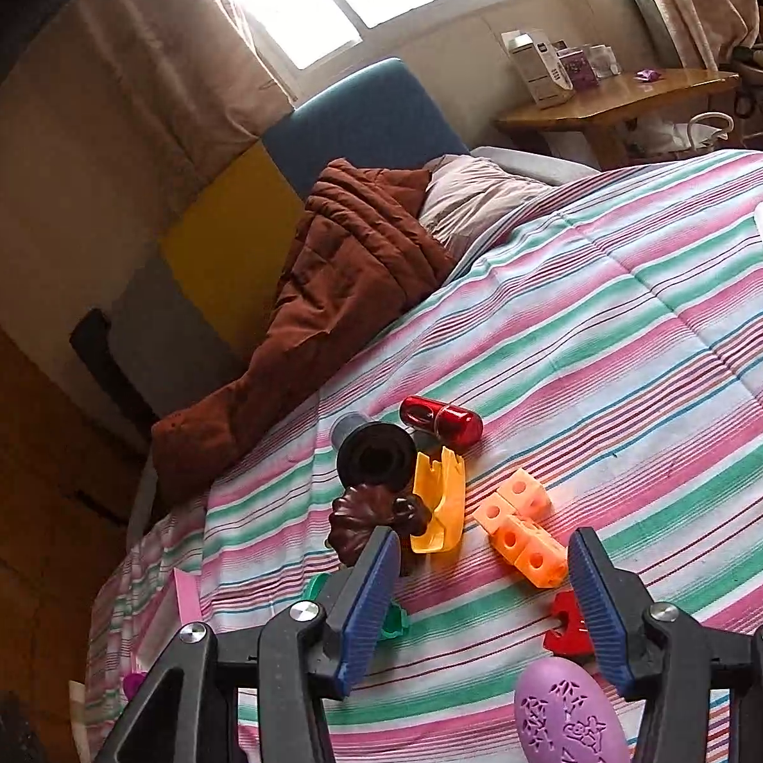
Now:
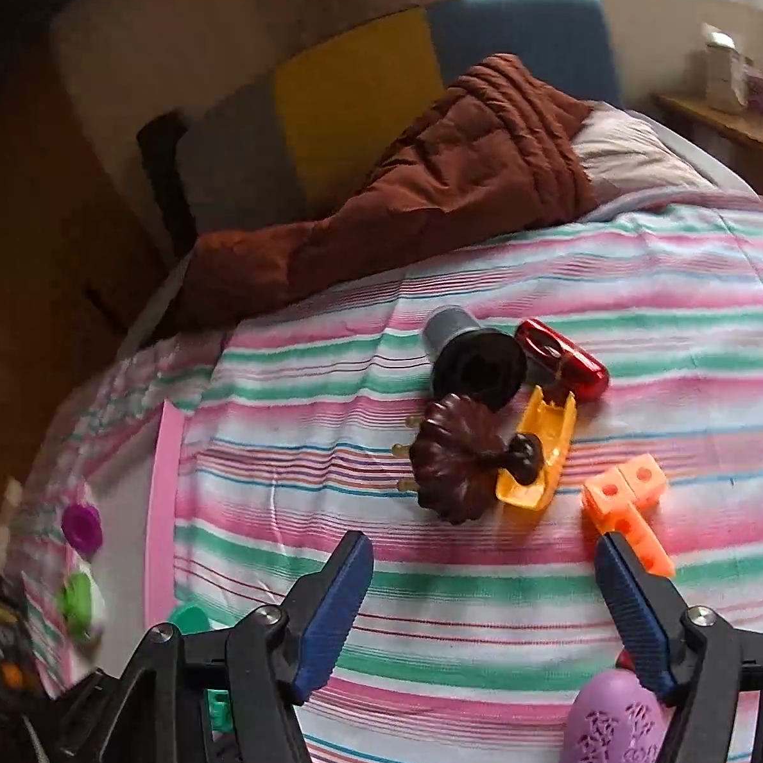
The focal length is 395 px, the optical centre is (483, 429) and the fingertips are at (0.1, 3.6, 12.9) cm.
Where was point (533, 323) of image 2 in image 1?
[410, 399]
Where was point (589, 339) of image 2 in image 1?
[464, 390]
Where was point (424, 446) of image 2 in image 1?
[339, 534]
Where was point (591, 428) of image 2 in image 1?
[478, 466]
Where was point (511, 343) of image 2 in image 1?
[391, 427]
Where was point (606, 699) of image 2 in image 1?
[534, 685]
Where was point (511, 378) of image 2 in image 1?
[405, 455]
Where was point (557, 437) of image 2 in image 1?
[444, 486]
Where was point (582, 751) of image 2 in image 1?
[528, 734]
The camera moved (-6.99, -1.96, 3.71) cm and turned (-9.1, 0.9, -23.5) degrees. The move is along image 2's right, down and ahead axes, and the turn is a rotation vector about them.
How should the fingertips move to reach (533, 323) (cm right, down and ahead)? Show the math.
Match in image 1: (410, 399)
Lens distortion: small
Corrected for the turn = (410, 399) rotated by (9.1, -0.9, 23.5) degrees = (433, 307)
Shift in x = 433 - 533 = -100 px
Pixels from centre = 433 - 483 = -50 px
Depth = (focal length * move right - pixels from centre * move ahead) / shift = (395 * (-6.99) - (-50) * 3.71) / (-100) = (-2761.05 - (-185.5)) / (-100) = -2575.55 / (-100) = 25.8 cm
Right of the camera ≈ 3.4 cm
Down from the camera ≈ -7.2 cm
Offset = (right, down, depth) - fingertips = (3.4, -7.2, 25.8) - (0.1, 3.6, 12.9) = (3.3, -10.8, 12.9) cm
Would the fingertips close on that exact spot? no
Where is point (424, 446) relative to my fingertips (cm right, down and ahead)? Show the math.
Match in image 1: (339, 534)
Lens distortion: too large to triangulate
Depth ≈ 17.5 cm
Right of the camera = (x - centre x) * depth / focal length = (424 - 483) * 17.5 / 395 = -2.6 cm
Down from the camera = (y - centre y) * depth / focal length = (446 - 429) * 17.5 / 395 = 0.8 cm
Offset = (right, down, depth) - fingertips = (-2.6, 0.8, 17.5) - (0.1, 3.6, 12.9) = (-2.7, -2.8, 4.6) cm
Would the fingertips close on that exact spot? no
